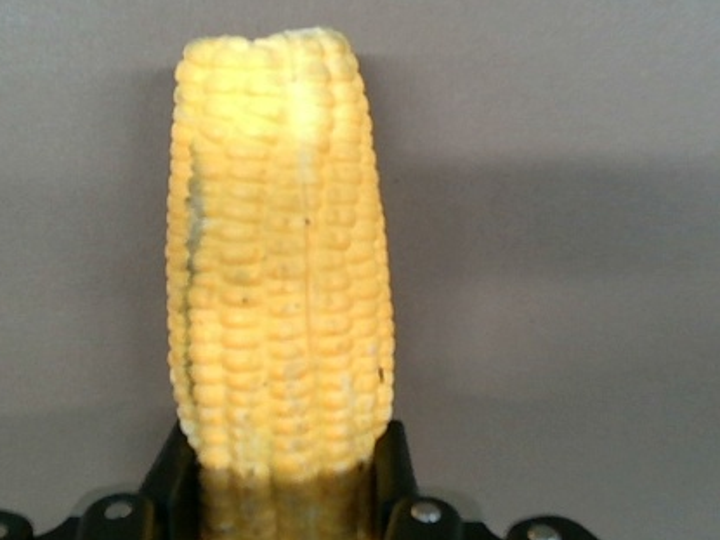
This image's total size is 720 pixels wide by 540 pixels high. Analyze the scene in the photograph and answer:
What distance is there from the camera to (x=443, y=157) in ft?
0.552

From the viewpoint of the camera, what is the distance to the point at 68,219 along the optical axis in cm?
16.4

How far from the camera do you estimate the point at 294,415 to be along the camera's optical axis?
0.133 meters

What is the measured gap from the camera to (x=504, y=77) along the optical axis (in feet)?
0.540

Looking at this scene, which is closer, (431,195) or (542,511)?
(431,195)

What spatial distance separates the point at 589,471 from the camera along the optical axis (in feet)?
0.641

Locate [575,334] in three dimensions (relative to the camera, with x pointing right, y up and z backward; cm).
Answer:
(5.8, -1.7, -18.4)

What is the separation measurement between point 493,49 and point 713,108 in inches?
2.37

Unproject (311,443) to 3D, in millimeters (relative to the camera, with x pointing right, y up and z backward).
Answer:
(-10, -34, -134)

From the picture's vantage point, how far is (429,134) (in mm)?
166

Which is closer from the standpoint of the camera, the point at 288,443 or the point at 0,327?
the point at 288,443

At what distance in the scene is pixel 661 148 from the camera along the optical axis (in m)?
0.173

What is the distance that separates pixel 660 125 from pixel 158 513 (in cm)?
14.7

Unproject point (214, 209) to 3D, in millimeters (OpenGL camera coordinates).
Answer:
(-27, 11, -125)

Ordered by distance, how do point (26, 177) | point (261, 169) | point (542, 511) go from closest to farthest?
point (261, 169) < point (26, 177) < point (542, 511)

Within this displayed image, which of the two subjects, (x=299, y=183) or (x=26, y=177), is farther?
(x=26, y=177)

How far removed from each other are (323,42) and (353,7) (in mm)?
36

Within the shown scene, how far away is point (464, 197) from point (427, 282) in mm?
24

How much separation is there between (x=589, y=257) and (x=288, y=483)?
0.097m

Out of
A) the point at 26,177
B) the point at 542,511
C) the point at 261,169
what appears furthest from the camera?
the point at 542,511

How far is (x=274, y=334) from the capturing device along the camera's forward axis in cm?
13.0

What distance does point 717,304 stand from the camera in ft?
0.610

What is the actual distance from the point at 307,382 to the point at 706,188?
11.9cm
